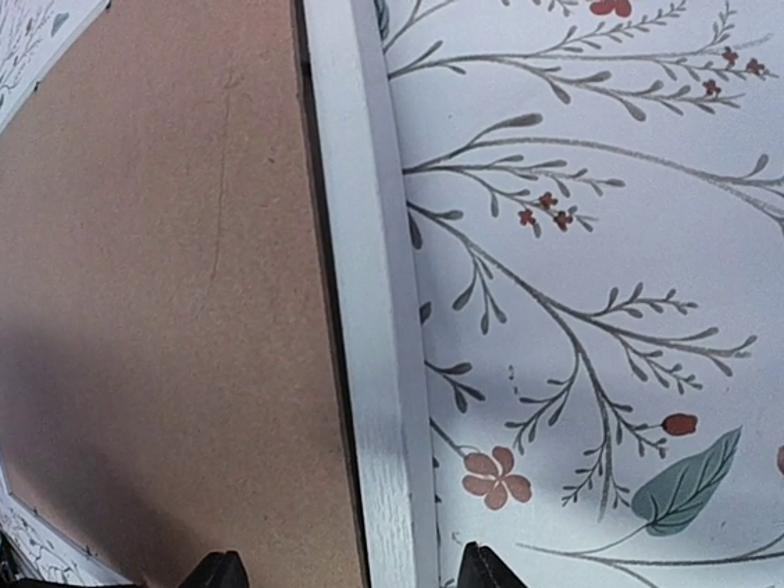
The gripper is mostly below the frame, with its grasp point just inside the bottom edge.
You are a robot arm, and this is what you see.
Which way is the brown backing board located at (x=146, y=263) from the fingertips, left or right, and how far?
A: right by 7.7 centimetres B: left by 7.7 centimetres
B

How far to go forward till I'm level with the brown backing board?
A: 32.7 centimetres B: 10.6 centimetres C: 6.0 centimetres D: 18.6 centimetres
B

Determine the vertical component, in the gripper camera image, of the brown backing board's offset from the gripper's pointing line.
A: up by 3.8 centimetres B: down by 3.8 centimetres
A

